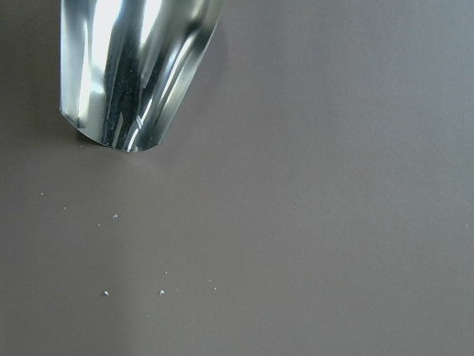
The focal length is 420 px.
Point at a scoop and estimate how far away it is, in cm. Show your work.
Location: (136, 62)
Edge pixels: (60, 66), (198, 66)
Apparent span = 198 - 60 = 138 px
Actual span ≈ 8.8 cm
Depth = focal length × actual span / apparent span = 420 × 8.8 / 138 = 26.8 cm
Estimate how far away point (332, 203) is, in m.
0.298
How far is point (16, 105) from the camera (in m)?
0.293
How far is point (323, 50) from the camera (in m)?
0.291
